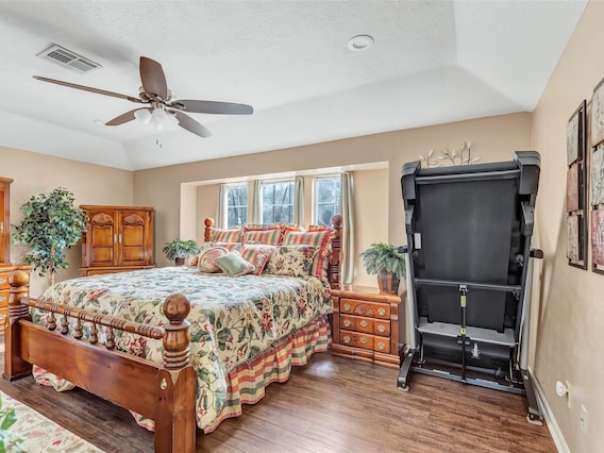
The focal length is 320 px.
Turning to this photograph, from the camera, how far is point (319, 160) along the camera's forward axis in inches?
163

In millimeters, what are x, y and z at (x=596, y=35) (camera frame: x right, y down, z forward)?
(1448, -943, 1624)

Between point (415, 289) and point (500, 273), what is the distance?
2.00 feet

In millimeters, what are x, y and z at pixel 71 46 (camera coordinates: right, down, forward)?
(-1805, -1412, 2403)

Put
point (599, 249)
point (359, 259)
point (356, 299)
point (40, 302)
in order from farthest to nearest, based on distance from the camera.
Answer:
point (359, 259) > point (356, 299) > point (40, 302) > point (599, 249)

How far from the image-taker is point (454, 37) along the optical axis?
2339 millimetres

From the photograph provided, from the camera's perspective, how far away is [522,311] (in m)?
2.31

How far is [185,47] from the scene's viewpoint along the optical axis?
7.99ft

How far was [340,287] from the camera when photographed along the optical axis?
355cm

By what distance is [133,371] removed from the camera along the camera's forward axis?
1.84 metres

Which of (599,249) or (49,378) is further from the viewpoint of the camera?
(49,378)

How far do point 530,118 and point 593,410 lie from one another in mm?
2552

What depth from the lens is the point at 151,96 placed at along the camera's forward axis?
2.32 metres

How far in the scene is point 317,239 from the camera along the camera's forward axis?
3612mm

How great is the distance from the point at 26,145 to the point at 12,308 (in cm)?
299

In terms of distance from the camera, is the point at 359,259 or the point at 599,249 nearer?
the point at 599,249

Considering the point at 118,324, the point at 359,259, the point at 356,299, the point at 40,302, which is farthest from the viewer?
the point at 359,259

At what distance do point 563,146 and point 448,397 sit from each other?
6.52 feet

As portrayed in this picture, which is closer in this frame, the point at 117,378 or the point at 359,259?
the point at 117,378

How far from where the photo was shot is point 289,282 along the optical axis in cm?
308

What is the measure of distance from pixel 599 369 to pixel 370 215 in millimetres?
2870

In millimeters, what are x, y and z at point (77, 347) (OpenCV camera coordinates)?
(-1558, 835, 2124)

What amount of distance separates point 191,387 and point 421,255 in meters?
1.93
